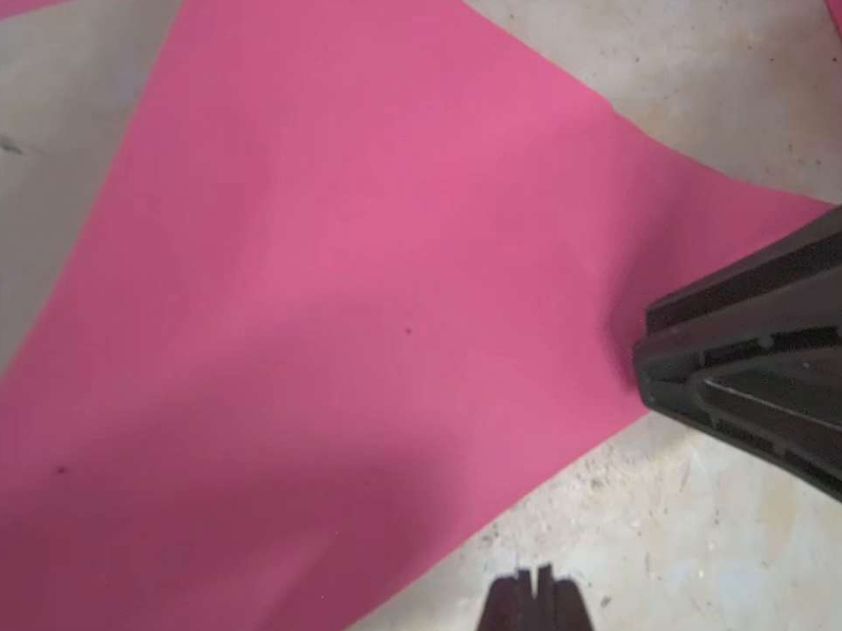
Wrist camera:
Report the distance the pink sheet at (388, 234) lies ahead of the fingertips along the gripper's heading.
Options: 3cm | 9cm | 2cm | 5cm

5cm

The pink sheet at (388, 234), left of the hand or right of it?
Options: left | right

left

